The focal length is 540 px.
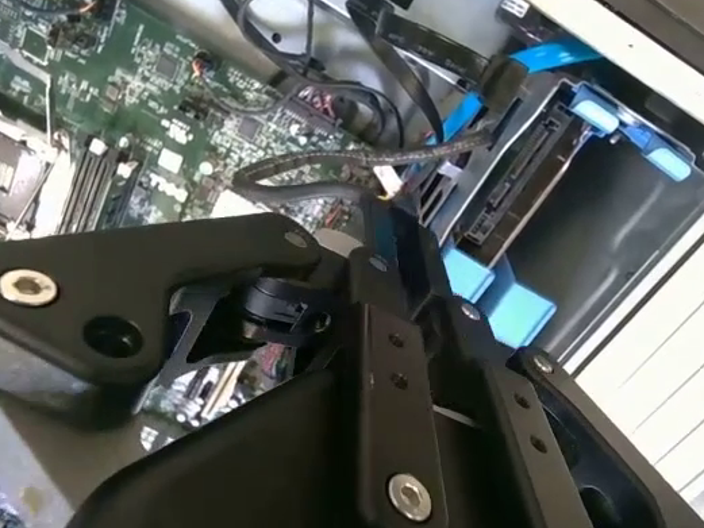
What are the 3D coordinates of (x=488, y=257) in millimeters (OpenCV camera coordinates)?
(55, -3, 214)

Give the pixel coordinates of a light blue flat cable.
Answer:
(538, 62)

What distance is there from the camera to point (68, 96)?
339 millimetres

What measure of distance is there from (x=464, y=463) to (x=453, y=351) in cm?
3.1

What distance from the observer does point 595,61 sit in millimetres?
178

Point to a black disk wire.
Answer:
(335, 158)

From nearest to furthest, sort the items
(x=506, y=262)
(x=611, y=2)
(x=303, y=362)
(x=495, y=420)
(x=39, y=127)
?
1. (x=495, y=420)
2. (x=303, y=362)
3. (x=611, y=2)
4. (x=506, y=262)
5. (x=39, y=127)

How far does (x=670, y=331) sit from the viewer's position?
383 mm

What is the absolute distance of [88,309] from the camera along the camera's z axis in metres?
0.072

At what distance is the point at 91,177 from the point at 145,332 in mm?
311

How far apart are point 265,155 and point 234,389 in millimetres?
184

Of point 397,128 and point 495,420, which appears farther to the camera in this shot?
point 397,128

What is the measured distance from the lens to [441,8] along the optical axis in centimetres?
22.3

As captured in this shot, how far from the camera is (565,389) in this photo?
11.2 centimetres

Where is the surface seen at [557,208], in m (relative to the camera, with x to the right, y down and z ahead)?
(0.112, -0.030, 0.287)

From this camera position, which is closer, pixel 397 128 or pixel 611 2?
pixel 611 2

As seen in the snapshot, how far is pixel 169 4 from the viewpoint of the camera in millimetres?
320

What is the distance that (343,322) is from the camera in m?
0.100

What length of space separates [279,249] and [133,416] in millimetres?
46
